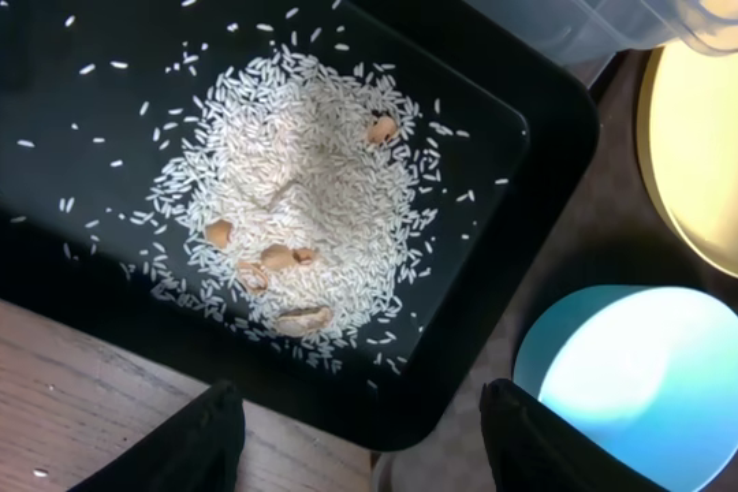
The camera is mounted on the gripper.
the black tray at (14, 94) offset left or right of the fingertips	left: 0.149 m
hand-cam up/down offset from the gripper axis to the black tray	up: 0.048 m
